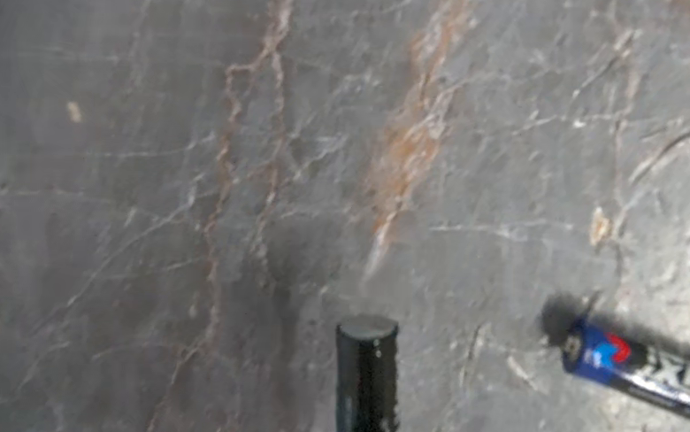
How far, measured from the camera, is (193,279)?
0.12m

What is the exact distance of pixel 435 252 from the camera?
11.7 cm

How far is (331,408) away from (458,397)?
26 mm

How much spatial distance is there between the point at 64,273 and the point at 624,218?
0.11 meters

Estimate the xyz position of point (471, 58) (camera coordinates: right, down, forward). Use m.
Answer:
(0.024, -0.028, 0.107)

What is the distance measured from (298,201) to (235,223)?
14 millimetres

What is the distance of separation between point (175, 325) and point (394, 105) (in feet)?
0.20

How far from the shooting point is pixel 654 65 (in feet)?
0.34

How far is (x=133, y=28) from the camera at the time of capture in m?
0.11

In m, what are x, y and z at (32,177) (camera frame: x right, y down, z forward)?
(-0.063, -0.008, 0.122)

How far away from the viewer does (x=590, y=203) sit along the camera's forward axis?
0.366ft

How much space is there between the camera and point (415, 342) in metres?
0.12

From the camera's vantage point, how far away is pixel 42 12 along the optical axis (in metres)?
0.11

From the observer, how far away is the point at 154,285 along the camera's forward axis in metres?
0.12

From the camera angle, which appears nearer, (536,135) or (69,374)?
(536,135)

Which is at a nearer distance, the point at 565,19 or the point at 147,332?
the point at 565,19

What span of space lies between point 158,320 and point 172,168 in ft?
0.10

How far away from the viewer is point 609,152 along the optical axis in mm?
109

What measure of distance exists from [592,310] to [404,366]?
1.52 inches

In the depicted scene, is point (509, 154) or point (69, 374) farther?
point (69, 374)

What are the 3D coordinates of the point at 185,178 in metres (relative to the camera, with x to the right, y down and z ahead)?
(-0.031, -0.008, 0.119)
